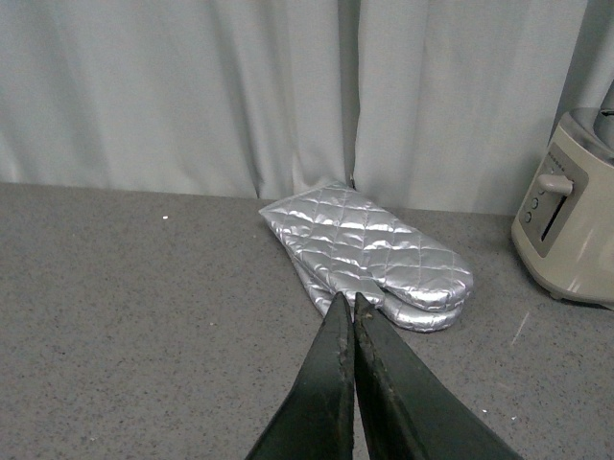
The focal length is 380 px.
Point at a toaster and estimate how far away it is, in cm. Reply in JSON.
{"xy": [563, 220], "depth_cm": 41.5}
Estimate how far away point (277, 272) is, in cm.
49.0
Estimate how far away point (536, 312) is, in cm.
44.6
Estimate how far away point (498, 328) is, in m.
0.426
